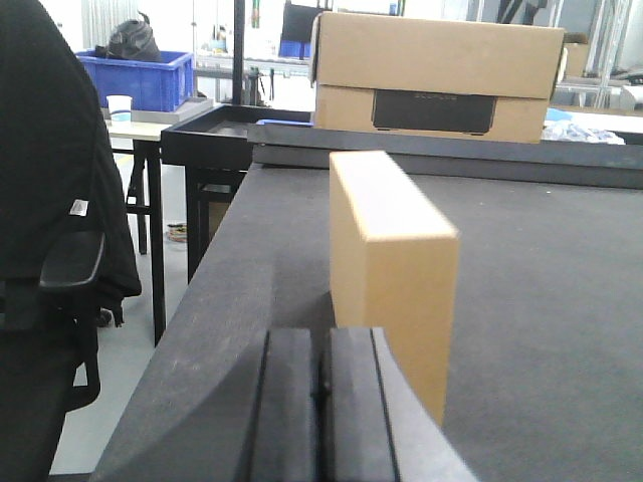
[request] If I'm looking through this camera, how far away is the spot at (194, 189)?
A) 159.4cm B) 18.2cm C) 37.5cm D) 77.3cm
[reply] A
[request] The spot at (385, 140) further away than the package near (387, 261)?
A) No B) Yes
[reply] B
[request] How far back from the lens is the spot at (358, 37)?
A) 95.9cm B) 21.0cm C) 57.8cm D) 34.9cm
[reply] A
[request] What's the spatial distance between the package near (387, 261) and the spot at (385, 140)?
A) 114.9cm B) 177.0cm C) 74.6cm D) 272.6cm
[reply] C
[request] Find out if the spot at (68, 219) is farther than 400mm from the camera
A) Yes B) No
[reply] A
